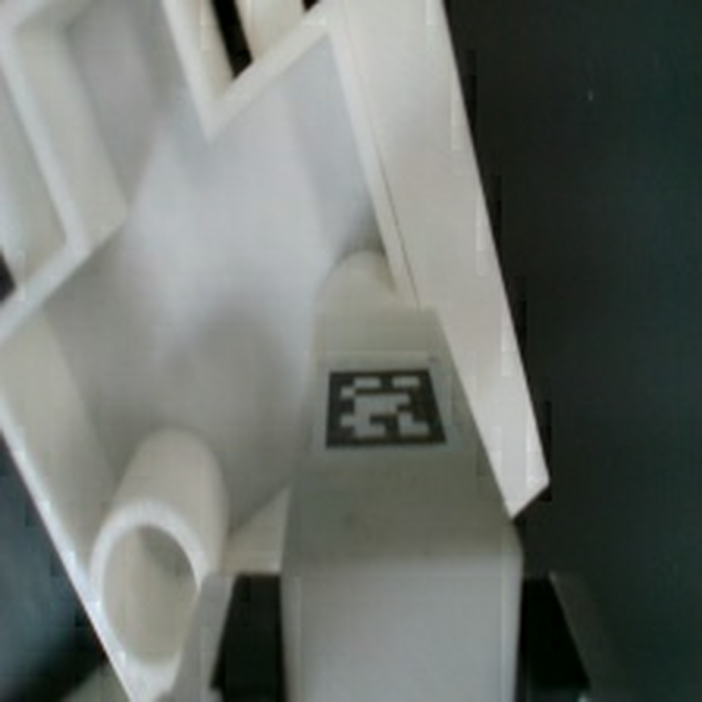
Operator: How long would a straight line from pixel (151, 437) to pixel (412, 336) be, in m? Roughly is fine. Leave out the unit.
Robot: 0.10
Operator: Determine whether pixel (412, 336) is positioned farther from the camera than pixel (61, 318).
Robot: No.
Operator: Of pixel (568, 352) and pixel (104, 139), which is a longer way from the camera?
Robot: pixel (568, 352)
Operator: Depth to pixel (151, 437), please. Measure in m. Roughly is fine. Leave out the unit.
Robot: 0.16
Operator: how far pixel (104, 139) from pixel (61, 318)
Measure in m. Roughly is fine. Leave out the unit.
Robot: 0.03
